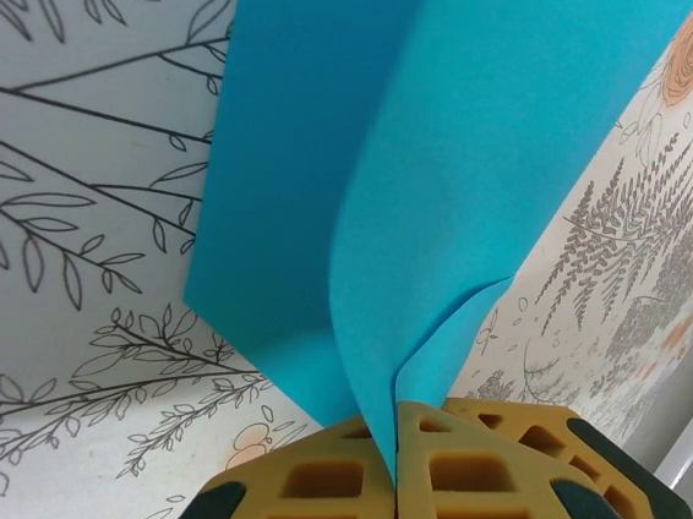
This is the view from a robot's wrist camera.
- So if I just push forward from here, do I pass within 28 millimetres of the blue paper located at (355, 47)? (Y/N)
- N
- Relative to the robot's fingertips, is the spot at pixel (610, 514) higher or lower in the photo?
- lower
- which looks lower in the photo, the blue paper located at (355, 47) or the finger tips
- the finger tips
